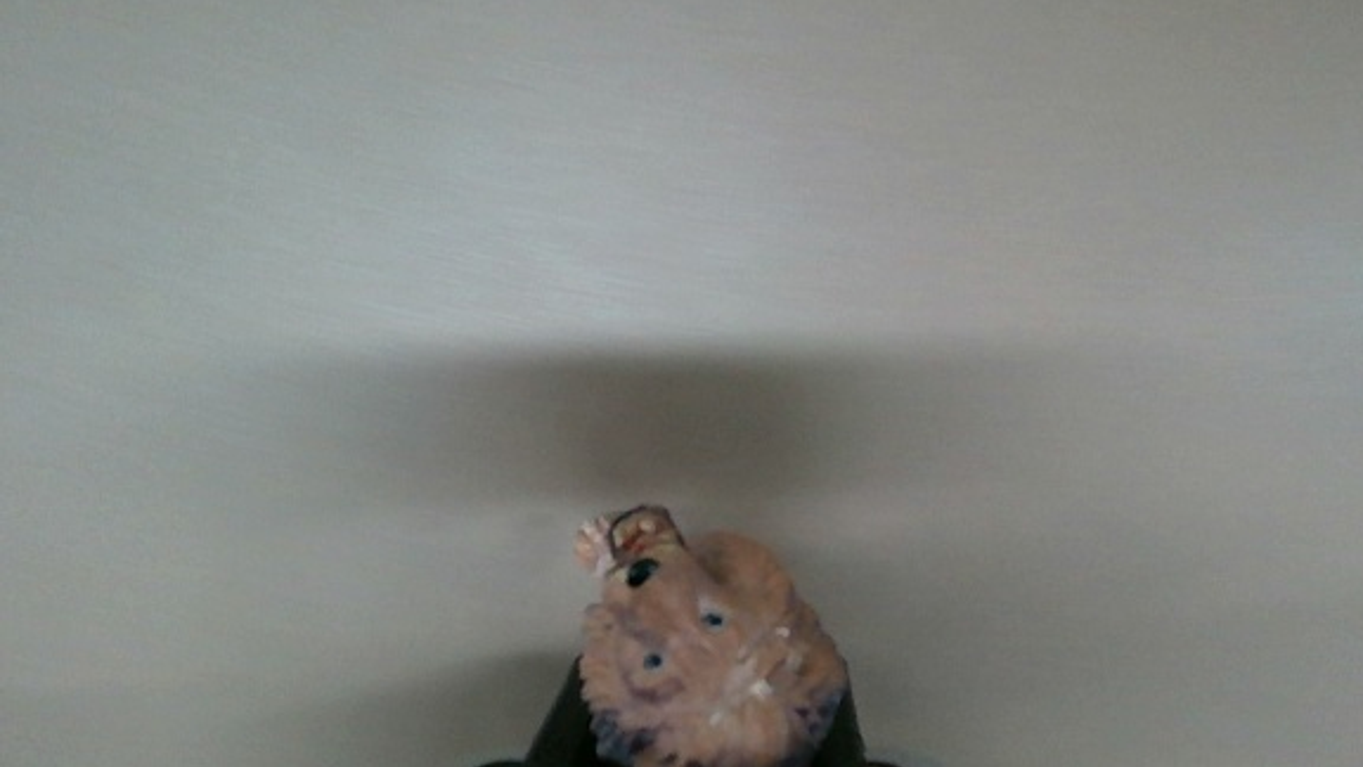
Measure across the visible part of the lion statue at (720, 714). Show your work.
Physical size ≈ 3.4 cm
Edges: (591, 719), (837, 710)
Apparent size = √((837 - 591)² + (719 - 710)²) = 246 px
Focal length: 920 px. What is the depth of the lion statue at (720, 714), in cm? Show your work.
Distance from the camera = focal length × physical size / apparent size = 920 × 3.4 / 246 = 12.7 cm
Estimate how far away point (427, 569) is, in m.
0.179
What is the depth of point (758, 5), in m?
0.182
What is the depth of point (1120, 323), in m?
0.196
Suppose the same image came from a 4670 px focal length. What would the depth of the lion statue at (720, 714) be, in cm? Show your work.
Distance from the camera = focal length × physical size / apparent size = 4670 × 3.4 / 246 = 64.5 cm
